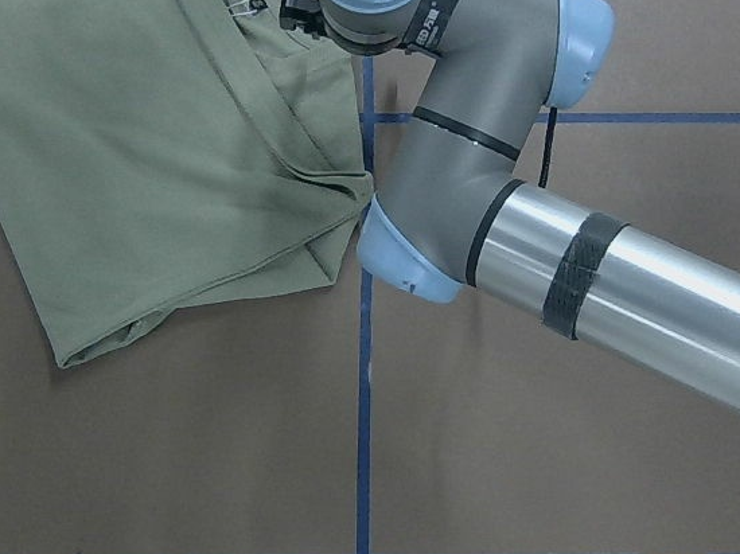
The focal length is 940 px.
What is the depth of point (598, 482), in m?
0.787
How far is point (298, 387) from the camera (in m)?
0.807
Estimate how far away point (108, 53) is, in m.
0.907
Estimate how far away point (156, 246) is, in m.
0.832
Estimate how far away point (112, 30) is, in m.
0.913
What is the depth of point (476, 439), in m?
0.793
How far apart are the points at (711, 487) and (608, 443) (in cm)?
9.1
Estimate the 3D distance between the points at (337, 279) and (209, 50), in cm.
26.5
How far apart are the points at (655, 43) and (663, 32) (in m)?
0.015
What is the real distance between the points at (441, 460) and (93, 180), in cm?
39.2
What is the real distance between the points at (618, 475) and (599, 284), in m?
0.305
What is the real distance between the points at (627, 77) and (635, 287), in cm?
42.9
